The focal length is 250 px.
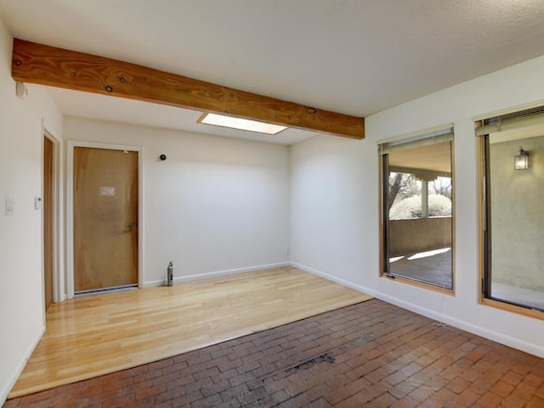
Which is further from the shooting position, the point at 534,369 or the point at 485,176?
the point at 485,176

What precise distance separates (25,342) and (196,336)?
1416mm

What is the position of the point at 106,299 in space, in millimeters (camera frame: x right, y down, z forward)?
(-2333, 1345, 3494)

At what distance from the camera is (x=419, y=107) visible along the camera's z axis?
316 cm

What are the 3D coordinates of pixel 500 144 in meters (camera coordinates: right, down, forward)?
(2.40, -0.62, 2.74)

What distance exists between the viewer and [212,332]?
2.64 m

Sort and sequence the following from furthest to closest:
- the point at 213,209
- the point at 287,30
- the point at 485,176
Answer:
1. the point at 213,209
2. the point at 485,176
3. the point at 287,30

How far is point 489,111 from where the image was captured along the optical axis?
8.47ft

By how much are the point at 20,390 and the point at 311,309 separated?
9.05 feet

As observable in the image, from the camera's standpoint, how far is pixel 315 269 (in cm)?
483

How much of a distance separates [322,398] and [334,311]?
4.86ft

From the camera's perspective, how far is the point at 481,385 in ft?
6.40

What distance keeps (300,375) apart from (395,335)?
1.22m

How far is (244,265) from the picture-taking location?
4.93m

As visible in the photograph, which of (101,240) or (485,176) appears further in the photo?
(101,240)

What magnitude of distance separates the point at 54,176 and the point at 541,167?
5784 millimetres

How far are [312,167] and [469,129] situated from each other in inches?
100

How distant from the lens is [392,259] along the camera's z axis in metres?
3.65

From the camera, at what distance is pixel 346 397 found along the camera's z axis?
5.89 ft

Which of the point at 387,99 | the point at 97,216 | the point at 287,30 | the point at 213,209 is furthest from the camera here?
the point at 213,209

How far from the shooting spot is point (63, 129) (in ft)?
11.4

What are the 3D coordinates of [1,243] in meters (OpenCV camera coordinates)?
(-1.89, 0.27, 1.71)

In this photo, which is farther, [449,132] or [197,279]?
[197,279]
